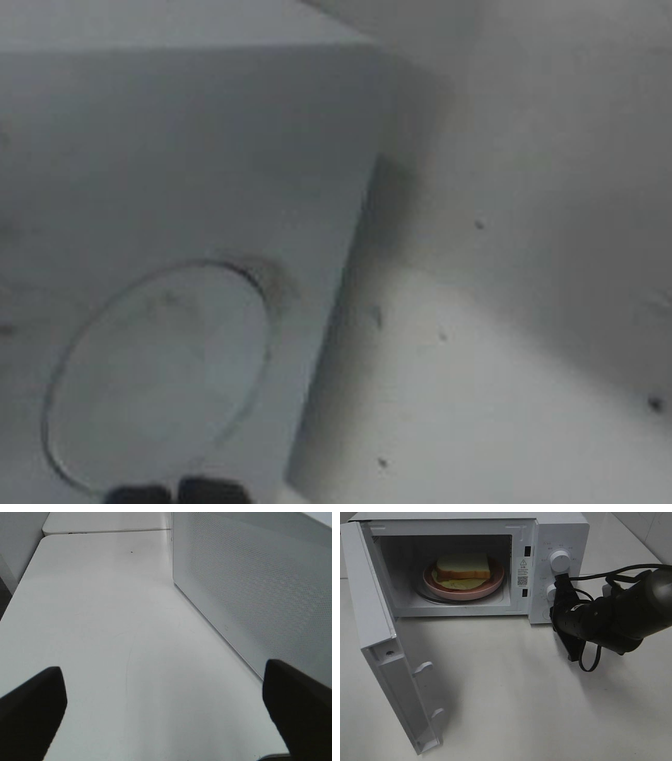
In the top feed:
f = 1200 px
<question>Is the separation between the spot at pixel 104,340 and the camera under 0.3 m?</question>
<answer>yes</answer>
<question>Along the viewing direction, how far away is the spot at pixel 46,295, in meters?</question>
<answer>0.132 m</answer>
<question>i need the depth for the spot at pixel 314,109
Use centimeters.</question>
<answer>14.9 cm</answer>
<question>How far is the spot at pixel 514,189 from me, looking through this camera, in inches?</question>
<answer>6.7 in</answer>
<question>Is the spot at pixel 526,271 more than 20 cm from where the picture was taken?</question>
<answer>no</answer>
